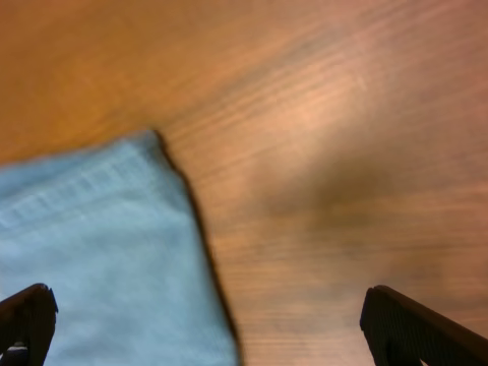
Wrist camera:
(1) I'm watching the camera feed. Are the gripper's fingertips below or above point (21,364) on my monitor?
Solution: above
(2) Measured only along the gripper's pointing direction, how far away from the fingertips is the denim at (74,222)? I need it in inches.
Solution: 7.2 in
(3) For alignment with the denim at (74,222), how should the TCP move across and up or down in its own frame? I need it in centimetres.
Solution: left: 12.2 cm; down: 8.6 cm
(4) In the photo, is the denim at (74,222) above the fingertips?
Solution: yes
